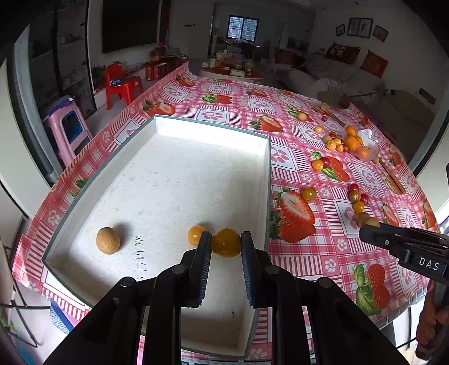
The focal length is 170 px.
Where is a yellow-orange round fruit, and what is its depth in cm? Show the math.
Position in the image: (226, 245)
Edges: (226, 227), (226, 257)
Size in the image = 257 − 227 = 30 px
Physical size ≈ 2.1 cm
Distance from the camera = focal length × physical size ÷ size in the image = 170 × 2.1 ÷ 30 = 11.9 cm
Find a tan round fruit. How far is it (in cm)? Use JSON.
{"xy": [108, 240], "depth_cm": 13.1}
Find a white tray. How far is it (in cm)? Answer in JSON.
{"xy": [180, 174], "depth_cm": 22.9}
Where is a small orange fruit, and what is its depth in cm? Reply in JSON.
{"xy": [331, 145], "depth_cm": 33.4}
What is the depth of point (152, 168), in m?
0.23
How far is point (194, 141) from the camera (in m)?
0.28
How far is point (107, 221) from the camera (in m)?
0.17
